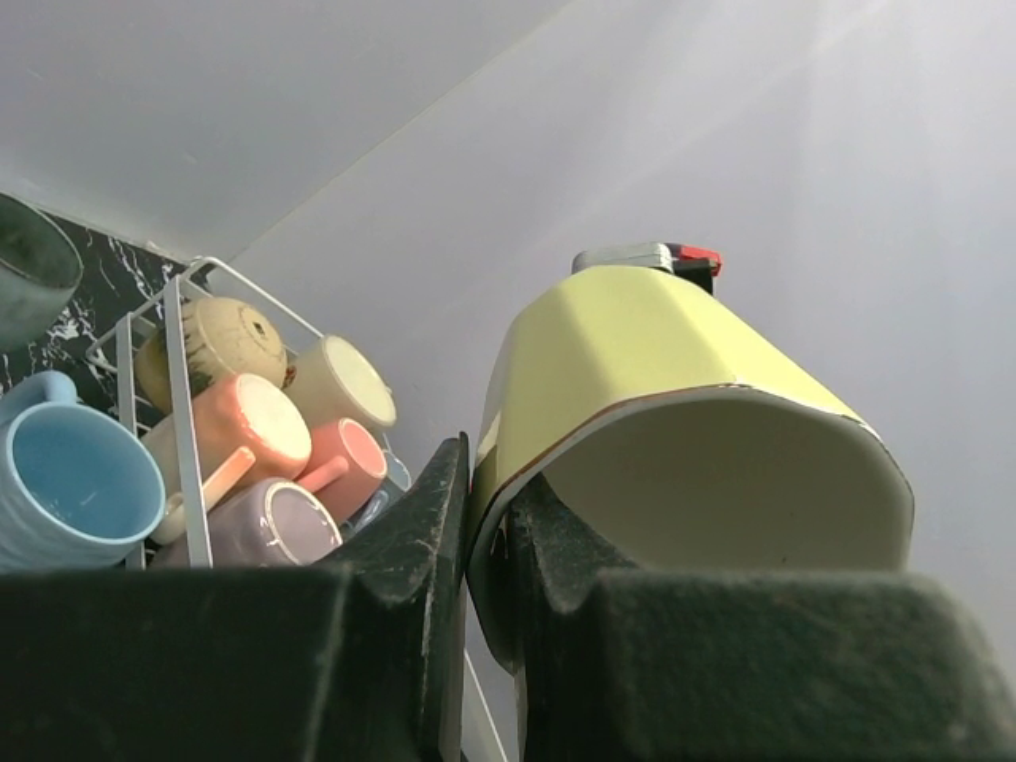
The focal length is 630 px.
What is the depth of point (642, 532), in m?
0.154
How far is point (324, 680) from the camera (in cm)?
3.8
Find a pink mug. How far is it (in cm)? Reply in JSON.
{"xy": [346, 467], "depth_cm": 46.7}
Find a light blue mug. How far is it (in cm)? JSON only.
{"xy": [83, 492], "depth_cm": 37.5}
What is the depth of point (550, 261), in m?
0.725
